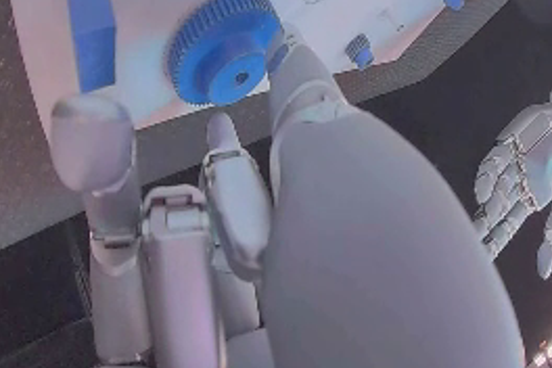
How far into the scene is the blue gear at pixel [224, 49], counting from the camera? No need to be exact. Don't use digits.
five inches

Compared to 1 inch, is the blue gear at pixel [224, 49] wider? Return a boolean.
true

